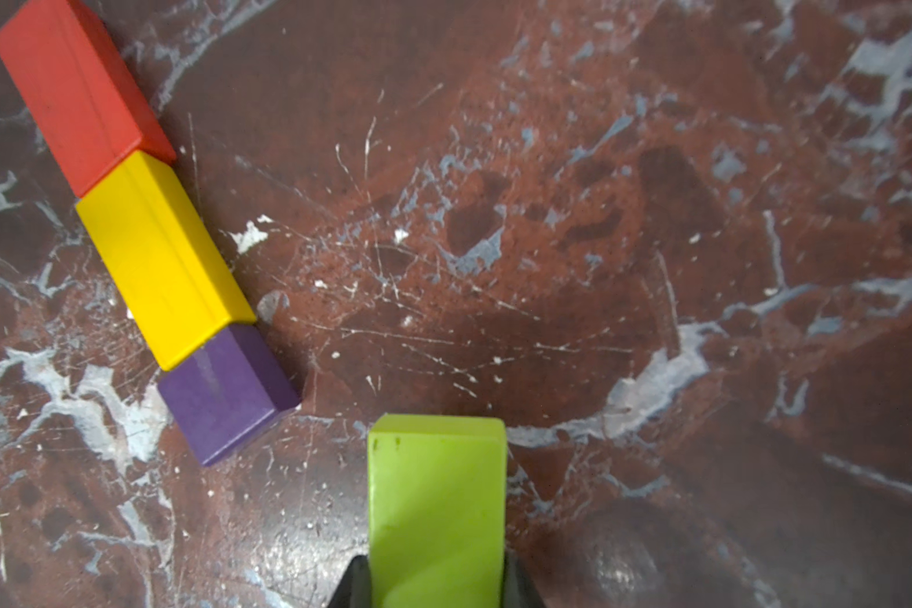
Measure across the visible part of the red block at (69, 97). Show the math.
Real span ≈ 3.3 cm
Edges: (33, 118), (126, 67)
Apparent span = √((126 - 33)² + (118 - 67)²) = 106 px
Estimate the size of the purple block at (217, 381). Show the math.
Real span ≈ 2.9 cm
Edges: (195, 351), (255, 433)
Apparent span = √((255 - 195)² + (433 - 351)²) = 102 px
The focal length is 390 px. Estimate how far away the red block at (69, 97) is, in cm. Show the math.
Depth = focal length × real span / apparent span = 390 × 3.3 / 106 = 12.1 cm
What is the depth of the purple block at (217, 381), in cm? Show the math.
Depth = focal length × real span / apparent span = 390 × 2.9 / 102 = 11.1 cm
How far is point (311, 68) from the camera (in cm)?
12.6
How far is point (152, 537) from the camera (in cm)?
14.0
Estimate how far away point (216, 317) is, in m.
0.12
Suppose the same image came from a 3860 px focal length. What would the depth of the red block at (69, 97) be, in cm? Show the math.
Depth = focal length × real span / apparent span = 3860 × 3.3 / 106 = 120.2 cm
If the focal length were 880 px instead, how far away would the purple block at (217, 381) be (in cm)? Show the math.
Depth = focal length × real span / apparent span = 880 × 2.9 / 102 = 25.0 cm
